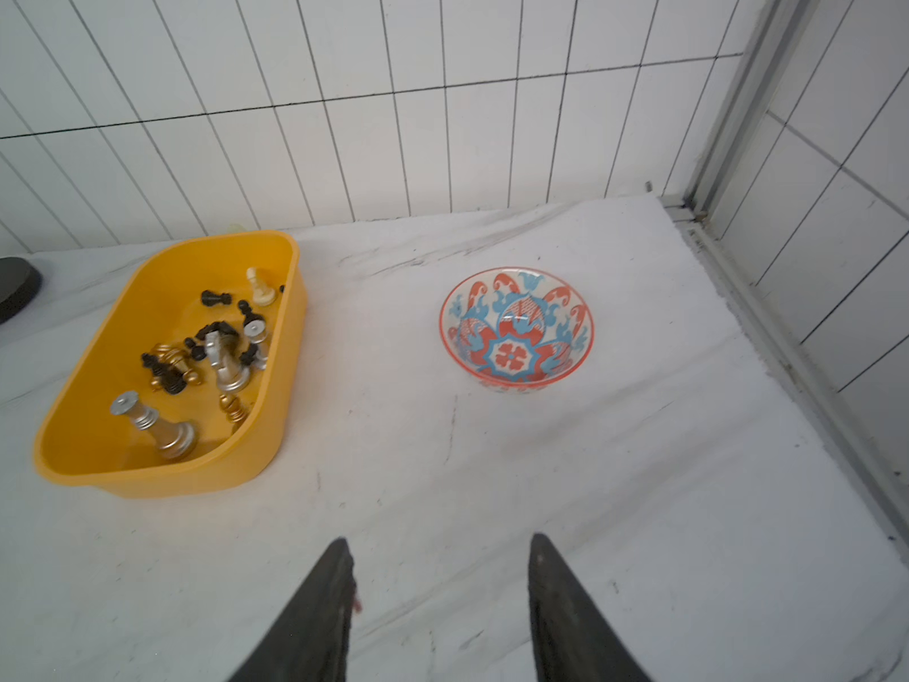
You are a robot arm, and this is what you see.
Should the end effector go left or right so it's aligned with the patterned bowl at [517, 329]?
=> Right.
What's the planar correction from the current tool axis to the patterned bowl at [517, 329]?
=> Right by 7.3 centimeters, down by 6.3 centimeters.
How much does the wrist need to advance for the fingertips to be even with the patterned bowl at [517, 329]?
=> 26.2 centimeters.
